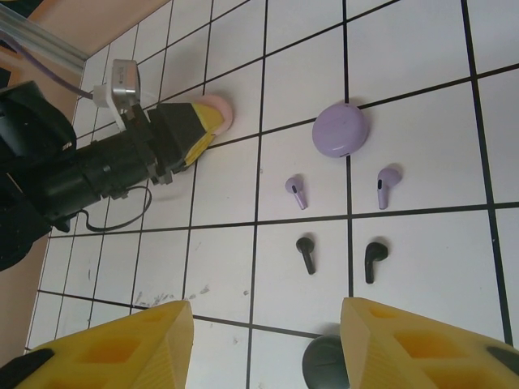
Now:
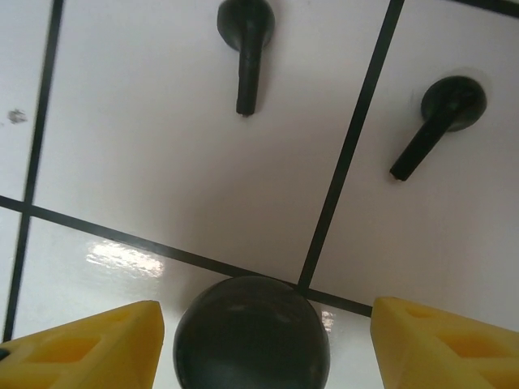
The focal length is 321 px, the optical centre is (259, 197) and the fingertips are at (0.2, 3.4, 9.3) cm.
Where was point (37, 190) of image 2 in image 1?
[253, 317]
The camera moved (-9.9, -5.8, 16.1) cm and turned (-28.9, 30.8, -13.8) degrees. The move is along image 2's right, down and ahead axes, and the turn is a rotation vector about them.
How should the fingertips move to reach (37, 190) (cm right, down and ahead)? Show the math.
Match in image 1: (253, 317)
Lens distortion: small
With the camera's turn undone = (253, 317) rotated by (28.9, -30.8, 13.8) degrees = (50, 124)
Shift in y = 124 − 190 = -66 px
Pixels from centre = 124 − 197 = -73 px
Depth = (focal length × move down − pixels from centre × move ahead) ÷ shift = (321 × (-5.8) − (-73) × 16.1) ÷ (-66) = (-1861.8 − (-1175.3)) ÷ (-66) = -686.5 ÷ (-66) = 10.4 cm
Right of the camera = (x − centre x) × depth ÷ focal length = (37 − 259) × 10.4 ÷ 321 = -7.2 cm
Down from the camera = (y − centre y) × depth ÷ focal length = (190 − 197) × 10.4 ÷ 321 = -0.2 cm
Offset = (right, down, depth) − fingertips = (-7.2, -0.2, 10.4) − (0.2, 3.4, 9.3) = (-7.4, -3.6, 1.1) cm
If I closed now, would that point be between the fingertips? no
